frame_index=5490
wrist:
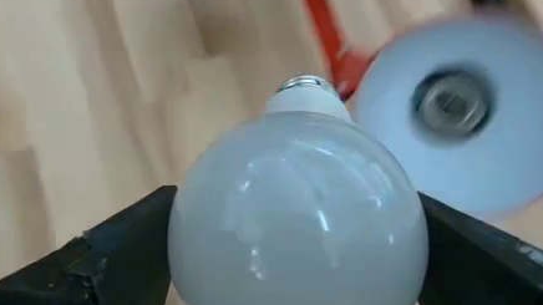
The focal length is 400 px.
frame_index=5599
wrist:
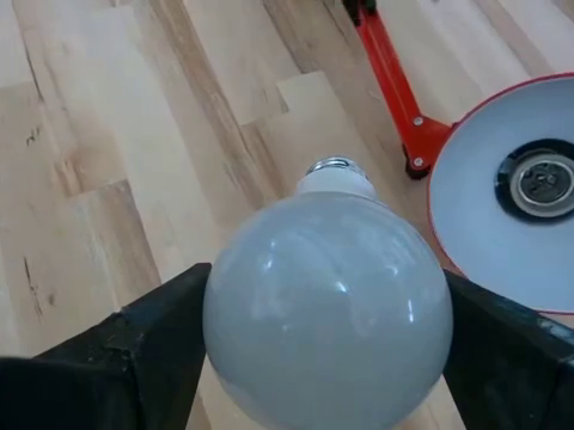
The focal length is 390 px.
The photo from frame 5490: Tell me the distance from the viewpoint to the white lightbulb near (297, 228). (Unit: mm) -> ~77 mm
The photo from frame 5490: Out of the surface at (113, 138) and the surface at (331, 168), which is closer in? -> the surface at (331, 168)
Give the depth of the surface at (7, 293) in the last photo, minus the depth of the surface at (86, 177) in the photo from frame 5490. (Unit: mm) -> -74 mm
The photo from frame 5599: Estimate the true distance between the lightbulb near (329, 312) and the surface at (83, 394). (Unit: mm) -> ~44 mm
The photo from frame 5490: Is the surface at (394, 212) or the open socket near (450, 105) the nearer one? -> the surface at (394, 212)
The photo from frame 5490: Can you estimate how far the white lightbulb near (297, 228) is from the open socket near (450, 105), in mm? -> ~258 mm
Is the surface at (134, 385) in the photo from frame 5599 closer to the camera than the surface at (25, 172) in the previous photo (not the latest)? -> yes
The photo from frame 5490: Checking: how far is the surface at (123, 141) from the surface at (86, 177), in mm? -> ~41 mm
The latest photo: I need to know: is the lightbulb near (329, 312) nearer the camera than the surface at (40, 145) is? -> yes
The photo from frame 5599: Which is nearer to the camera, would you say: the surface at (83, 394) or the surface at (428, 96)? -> the surface at (83, 394)
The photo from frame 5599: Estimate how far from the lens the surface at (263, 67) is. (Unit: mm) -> ~330 mm
